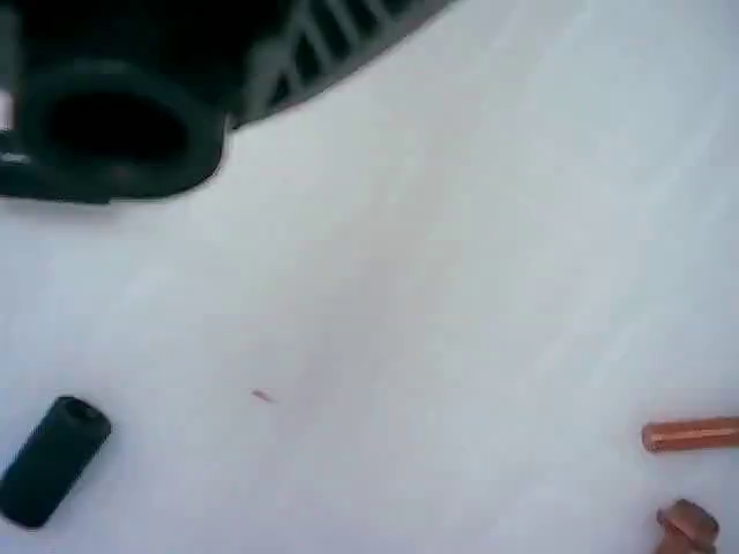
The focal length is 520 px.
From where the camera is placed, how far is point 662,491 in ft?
0.902

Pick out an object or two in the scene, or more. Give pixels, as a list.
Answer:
- black sleeve (111, 129)
